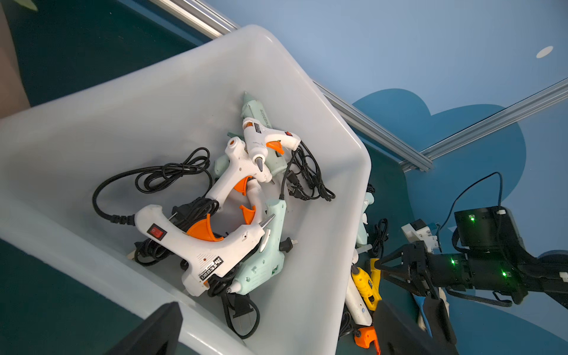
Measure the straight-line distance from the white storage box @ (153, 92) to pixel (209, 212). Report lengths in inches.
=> 5.4 inches
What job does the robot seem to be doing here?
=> It seems to be sorting or moving glue guns into or out of a bin.
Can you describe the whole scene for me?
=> A white plastic bin holds several hot glue guns, some white with orange triggers and some pale green, with their black cords tangled among them. To the right, a black robot gripper with small green lights is near more tools, including a yellow one, outside the bin. The surface below is dark green, and there is a blue background with metal rails.
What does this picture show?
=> It shows a white bin of corded glue guns seen from above, with a black robotic gripper near more tools beside it.
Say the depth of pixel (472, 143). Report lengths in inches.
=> 25.2 inches
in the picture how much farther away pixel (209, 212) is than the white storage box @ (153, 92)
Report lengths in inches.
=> 2.8 inches
